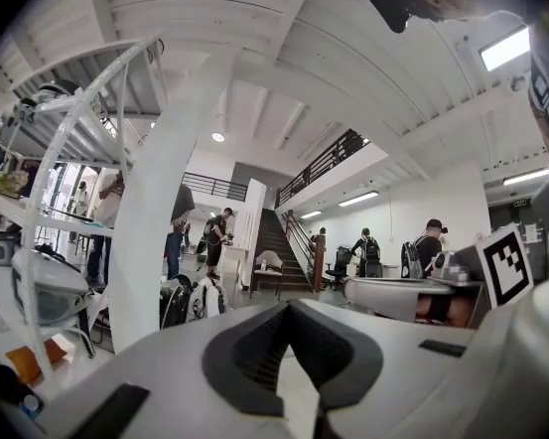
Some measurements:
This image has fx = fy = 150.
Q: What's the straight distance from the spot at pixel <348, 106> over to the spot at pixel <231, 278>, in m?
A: 3.4
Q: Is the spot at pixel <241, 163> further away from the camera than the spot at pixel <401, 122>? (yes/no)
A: yes
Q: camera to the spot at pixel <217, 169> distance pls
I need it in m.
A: 5.8
